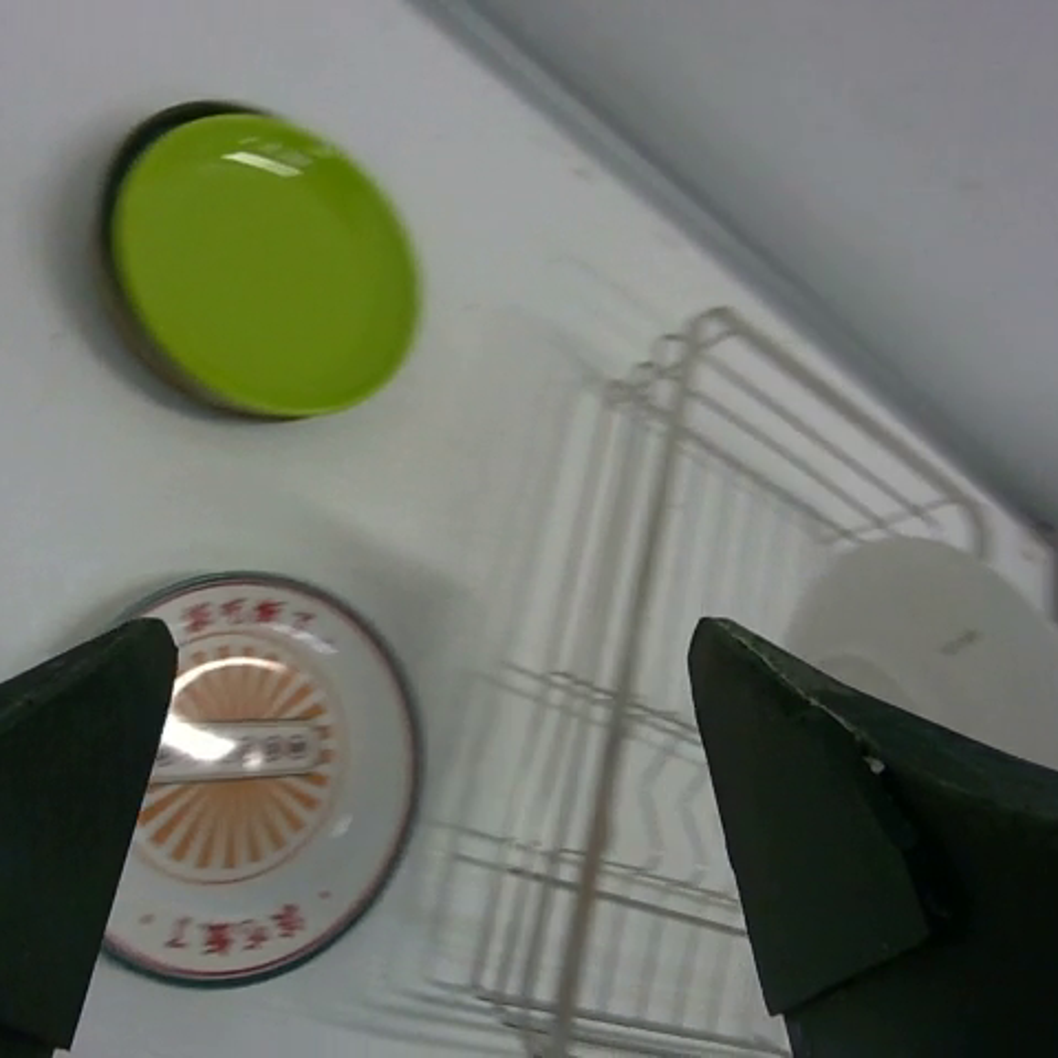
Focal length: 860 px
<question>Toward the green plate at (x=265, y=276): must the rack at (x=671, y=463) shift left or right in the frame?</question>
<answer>Left.</answer>
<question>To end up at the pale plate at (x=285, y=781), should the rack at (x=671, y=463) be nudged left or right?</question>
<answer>Left.</answer>
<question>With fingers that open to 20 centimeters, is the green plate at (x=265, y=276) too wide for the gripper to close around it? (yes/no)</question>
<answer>No.</answer>
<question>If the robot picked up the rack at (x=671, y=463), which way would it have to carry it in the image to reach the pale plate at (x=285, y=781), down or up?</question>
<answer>Down.</answer>
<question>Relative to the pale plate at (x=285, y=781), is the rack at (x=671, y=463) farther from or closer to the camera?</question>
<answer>Farther.</answer>
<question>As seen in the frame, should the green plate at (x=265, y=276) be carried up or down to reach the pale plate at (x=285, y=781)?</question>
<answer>Down.</answer>
